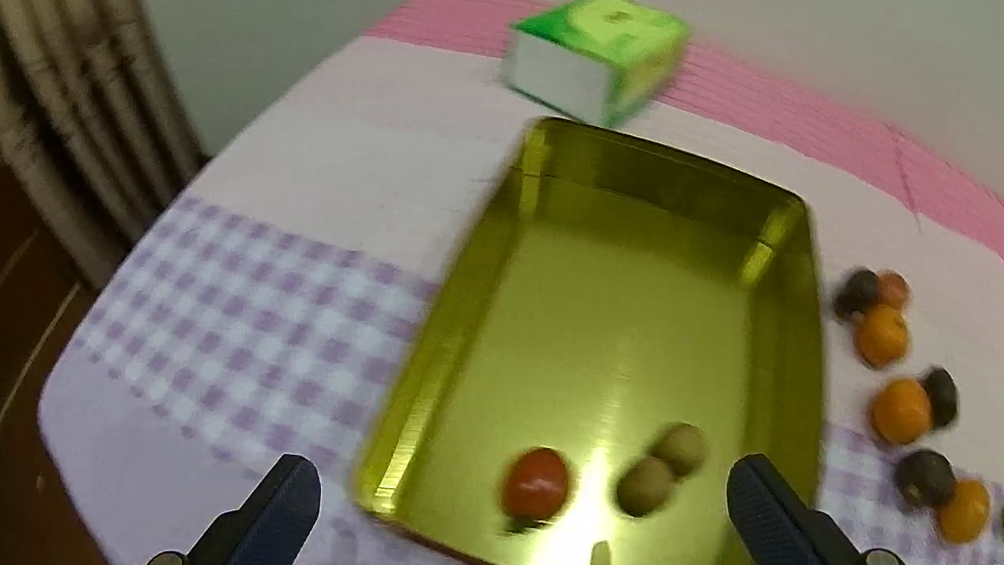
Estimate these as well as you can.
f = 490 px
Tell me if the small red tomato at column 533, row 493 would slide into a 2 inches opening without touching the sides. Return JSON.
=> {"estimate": true}
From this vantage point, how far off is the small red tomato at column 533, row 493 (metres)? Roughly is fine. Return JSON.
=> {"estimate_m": 0.18}
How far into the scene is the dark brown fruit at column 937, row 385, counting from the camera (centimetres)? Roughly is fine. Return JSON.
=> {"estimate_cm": 22}
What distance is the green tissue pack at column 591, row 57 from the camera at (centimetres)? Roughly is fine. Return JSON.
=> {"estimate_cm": 30}
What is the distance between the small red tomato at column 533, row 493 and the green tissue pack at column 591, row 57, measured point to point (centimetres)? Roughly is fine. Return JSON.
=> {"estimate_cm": 28}
